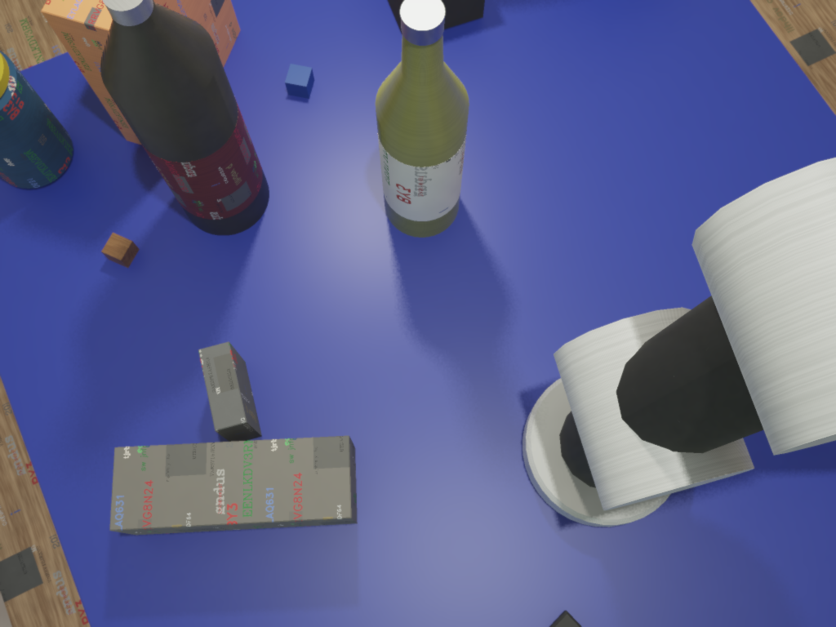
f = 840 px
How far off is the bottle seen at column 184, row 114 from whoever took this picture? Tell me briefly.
Close to 632 millimetres.
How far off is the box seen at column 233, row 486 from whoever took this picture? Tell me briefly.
Close to 698 millimetres.
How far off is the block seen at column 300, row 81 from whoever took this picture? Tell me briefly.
Close to 870 millimetres.
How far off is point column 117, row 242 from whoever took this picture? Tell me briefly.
Close to 816 millimetres.
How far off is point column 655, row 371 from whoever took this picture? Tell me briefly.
Close to 510 millimetres.
